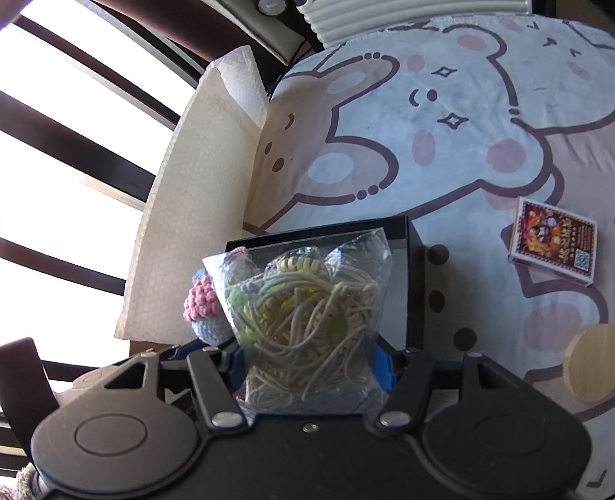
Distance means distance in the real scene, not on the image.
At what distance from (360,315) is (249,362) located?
0.172 ft

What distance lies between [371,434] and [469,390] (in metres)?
0.036

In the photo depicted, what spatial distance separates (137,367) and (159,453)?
47 millimetres

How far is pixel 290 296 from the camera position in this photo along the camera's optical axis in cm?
11.5

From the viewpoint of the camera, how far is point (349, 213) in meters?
0.321

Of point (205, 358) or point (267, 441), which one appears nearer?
point (267, 441)

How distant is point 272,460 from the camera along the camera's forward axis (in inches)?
1.83

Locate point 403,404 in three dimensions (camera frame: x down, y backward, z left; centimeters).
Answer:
(3.2, -6.4, -2.2)

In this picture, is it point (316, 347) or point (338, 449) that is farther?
point (316, 347)

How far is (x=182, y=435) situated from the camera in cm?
4.9

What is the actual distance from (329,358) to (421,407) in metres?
0.060

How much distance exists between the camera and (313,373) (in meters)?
0.120

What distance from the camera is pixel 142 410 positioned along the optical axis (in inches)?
2.15

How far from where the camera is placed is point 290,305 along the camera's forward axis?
0.379ft

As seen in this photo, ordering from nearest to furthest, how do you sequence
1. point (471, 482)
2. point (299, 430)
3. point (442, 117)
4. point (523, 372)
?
point (471, 482)
point (299, 430)
point (523, 372)
point (442, 117)

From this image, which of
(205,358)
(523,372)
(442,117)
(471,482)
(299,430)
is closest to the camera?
(471,482)

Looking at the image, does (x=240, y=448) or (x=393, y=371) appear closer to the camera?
(x=240, y=448)

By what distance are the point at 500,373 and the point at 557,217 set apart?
8.85 inches

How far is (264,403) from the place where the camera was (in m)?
0.122

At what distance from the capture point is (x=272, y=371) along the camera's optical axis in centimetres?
12.0

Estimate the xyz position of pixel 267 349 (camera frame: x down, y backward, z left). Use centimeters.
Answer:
(3.1, -11.7, 2.0)

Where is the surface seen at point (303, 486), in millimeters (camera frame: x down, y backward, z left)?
(37, -40, 2)
